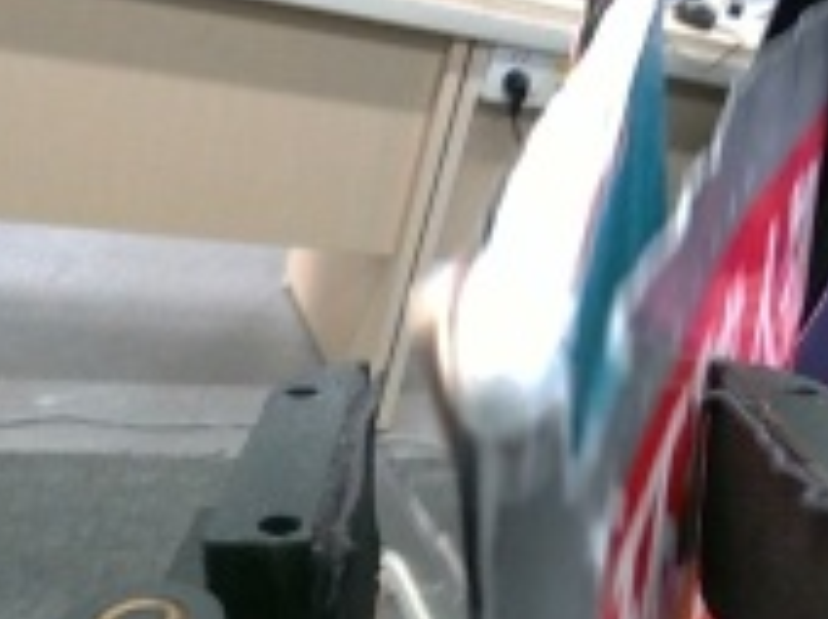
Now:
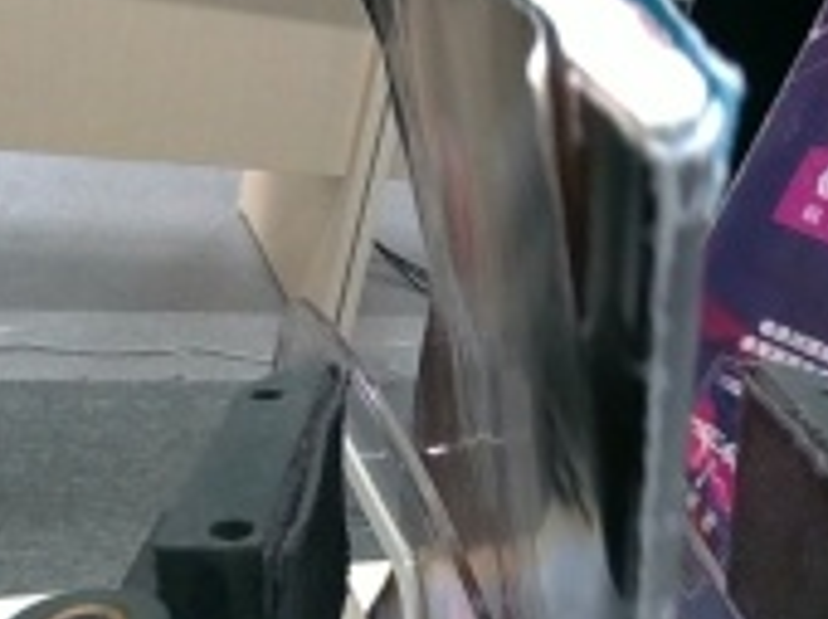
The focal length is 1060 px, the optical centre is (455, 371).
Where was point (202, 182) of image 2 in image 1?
[248, 258]
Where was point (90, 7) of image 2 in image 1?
[148, 89]
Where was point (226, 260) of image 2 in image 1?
[270, 334]
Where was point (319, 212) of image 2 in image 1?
[363, 290]
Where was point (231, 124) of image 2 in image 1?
[281, 203]
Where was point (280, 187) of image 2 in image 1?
[325, 265]
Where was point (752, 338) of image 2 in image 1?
out of view
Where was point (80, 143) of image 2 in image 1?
[132, 220]
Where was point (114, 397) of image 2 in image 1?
[155, 471]
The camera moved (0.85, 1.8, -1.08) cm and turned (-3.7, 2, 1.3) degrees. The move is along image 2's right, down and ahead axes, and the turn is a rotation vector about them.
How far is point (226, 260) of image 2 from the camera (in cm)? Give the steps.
In image 1: (270, 334)
Lens distortion: small
With the camera's turn undone = (270, 334) rotated by (3.7, -2, -1.3) degrees = (229, 269)
Disparity in y = 269 - 260 = 9 px, too small to triangulate
Depth ~ 203.1 cm
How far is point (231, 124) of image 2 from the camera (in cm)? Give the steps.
In image 1: (281, 203)
Lens distortion: small
With the camera's turn undone = (281, 203) rotated by (3.7, -2, -1.3) degrees = (236, 135)
Disparity in y = 135 - 124 = 11 px
Pixels from centre = 135 - 371 = -236 px
Depth = (focal length * move down - pixels from centre * move ahead) / disparity = (1060 * 1.8 - (-236) * (-1.08)) / 11 = (1908 - 254.88) / 11 = 1653.12 / 11 = 150.3 cm
